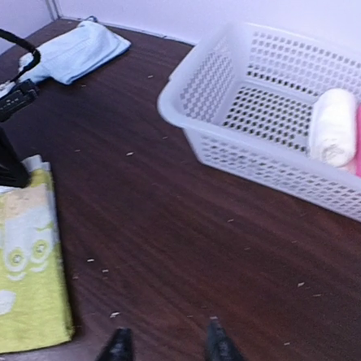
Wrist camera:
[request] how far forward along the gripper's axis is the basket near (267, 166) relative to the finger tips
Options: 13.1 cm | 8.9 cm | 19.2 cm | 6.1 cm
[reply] 19.2 cm
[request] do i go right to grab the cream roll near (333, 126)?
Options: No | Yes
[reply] Yes
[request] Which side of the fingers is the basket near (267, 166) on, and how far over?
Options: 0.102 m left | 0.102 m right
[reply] 0.102 m right
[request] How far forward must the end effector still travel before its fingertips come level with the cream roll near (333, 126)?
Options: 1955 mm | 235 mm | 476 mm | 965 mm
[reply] 235 mm
